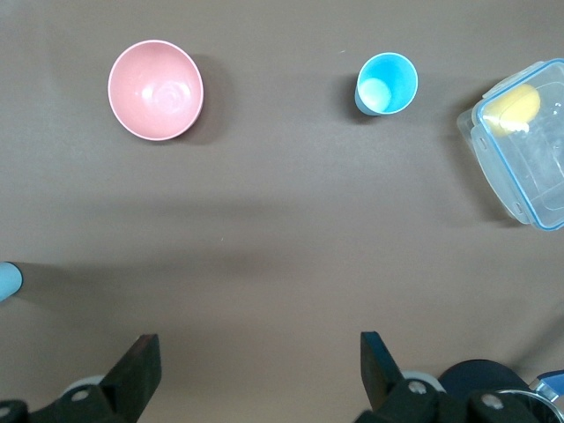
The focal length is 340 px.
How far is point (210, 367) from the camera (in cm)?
57.8
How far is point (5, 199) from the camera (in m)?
0.549
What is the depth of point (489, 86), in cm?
50.5
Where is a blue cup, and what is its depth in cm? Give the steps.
Pixel: (11, 275)
Edges: (11, 263), (11, 294)
Span in pixels = 294 - 263 = 31 px
True span ≈ 5.0 cm
Distance = focal length × true span / span in pixels = 340 × 5.0 / 31 = 54.8 cm
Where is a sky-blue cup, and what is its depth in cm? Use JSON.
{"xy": [386, 83], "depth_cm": 50.2}
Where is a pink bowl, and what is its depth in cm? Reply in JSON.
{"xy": [155, 87], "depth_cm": 50.3}
